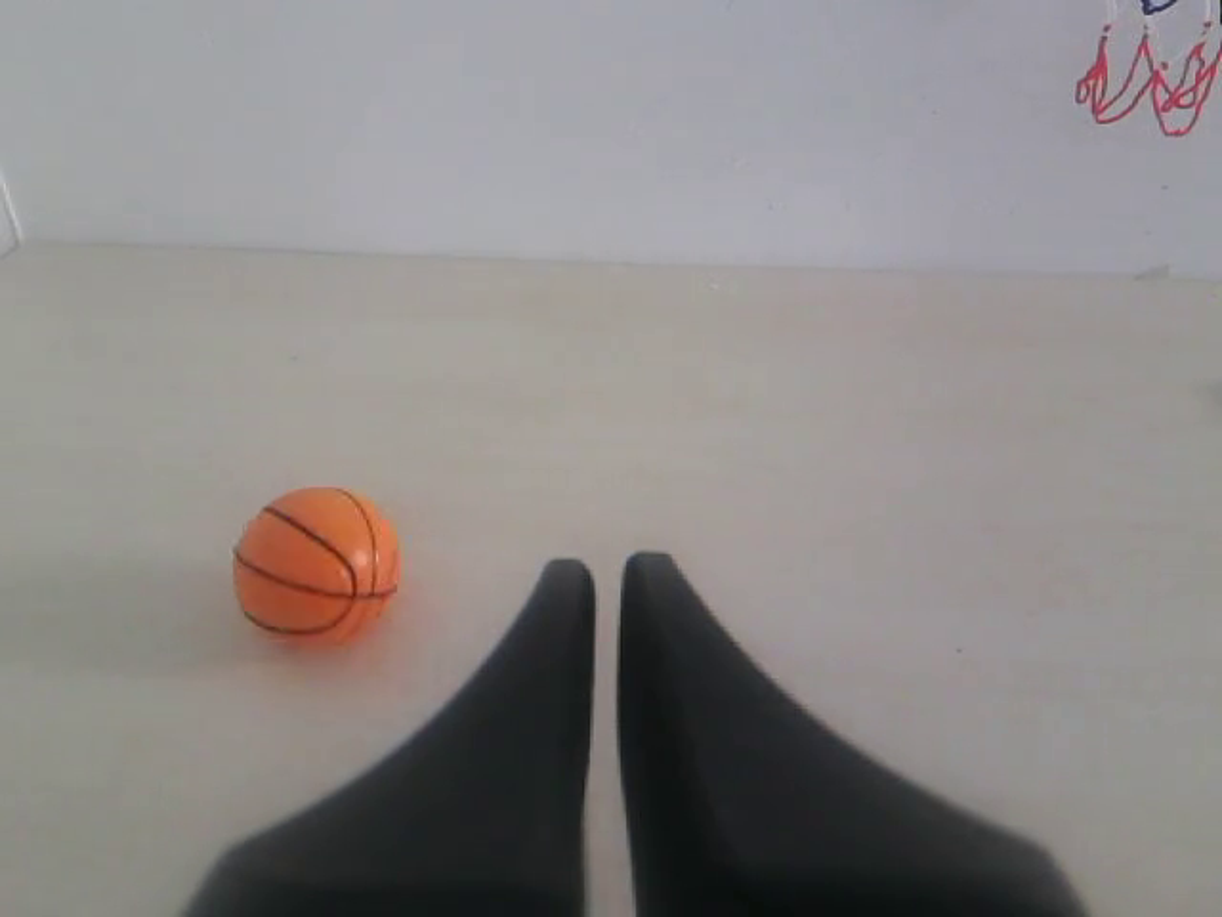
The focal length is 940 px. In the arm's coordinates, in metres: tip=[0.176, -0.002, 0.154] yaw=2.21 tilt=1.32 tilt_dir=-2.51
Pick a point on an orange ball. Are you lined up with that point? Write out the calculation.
Orange ball: pixel (319, 562)
Going straight down, the gripper lands: below the image
Gap right in the image ≈ -0.104 m
Gap up in the image ≈ 0.176 m
Image right, in the arm's axes = (cos(yaw), sin(yaw)) = (cos(2.21), sin(2.21)) = (-0.597, 0.803)
Image up, in the arm's axes = (-sin(yaw), cos(yaw)) = (-0.803, -0.597)
Move = gap right × image right + gap up × image up = -0.104 × (-0.597, 0.803) + 0.176 × (-0.803, -0.597) = (-0.079, -0.189) m
Goal = tip + move = (0.176, -0.002) + (-0.079, -0.189) = (0.097, -0.191) m
Distance to move = √((-0.079)² + (-0.189)²) = 0.205 m
Lined up (within 0.02 m)? 0.205 ≥ 0.02, so no
